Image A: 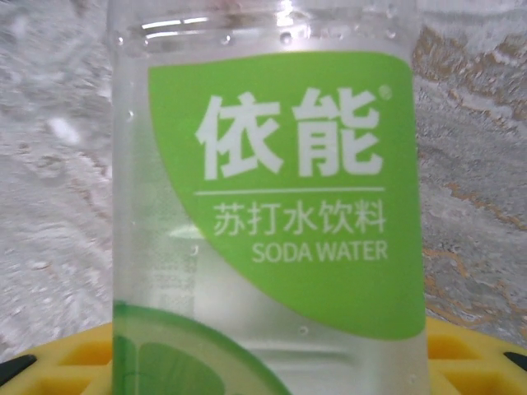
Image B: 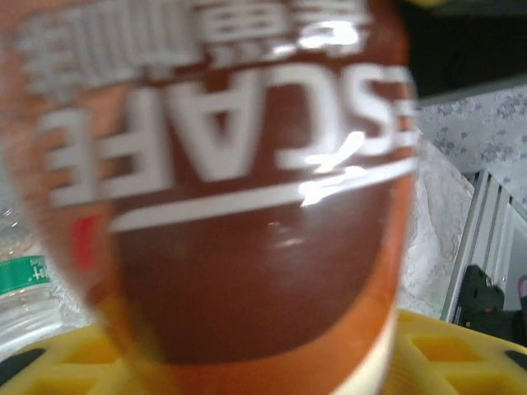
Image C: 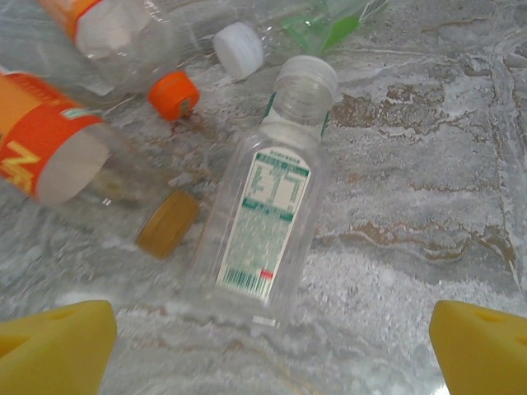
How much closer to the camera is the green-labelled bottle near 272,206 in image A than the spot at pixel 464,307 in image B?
36 cm
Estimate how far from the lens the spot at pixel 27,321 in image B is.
19 cm
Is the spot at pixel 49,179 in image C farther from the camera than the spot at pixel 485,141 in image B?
No
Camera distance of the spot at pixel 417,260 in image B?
42 cm
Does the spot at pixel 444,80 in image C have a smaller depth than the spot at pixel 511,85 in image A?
No
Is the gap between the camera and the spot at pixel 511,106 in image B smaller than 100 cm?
Yes
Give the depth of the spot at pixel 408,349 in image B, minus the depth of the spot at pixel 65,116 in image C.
-10 cm
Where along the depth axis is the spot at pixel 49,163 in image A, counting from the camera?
21 cm
